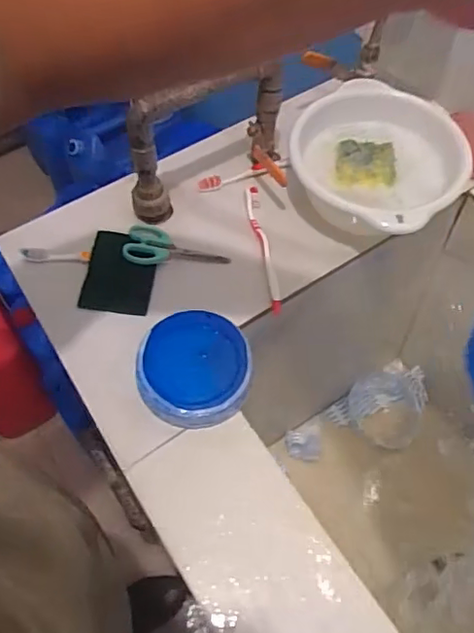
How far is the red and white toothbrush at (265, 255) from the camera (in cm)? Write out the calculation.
Edge pixels: (249, 186), (277, 312)
True size across the line of sight ≈ 15.3 cm
Size in pixels = √((277 - 249)² + (312 - 186)²) = 129 px
Focal length ≈ 570 px
Depth = focal length × true size / size in pixels = 570 × 15.3 / 129 = 67.6 cm
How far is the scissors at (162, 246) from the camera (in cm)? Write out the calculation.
Edge pixels: (124, 257), (228, 258)
True size across the line of sight ≈ 12.4 cm
Size in pixels = √((228 - 124)² + (258 - 257)²) = 104 px
Depth = focal length × true size / size in pixels = 570 × 12.4 / 104 = 68.0 cm
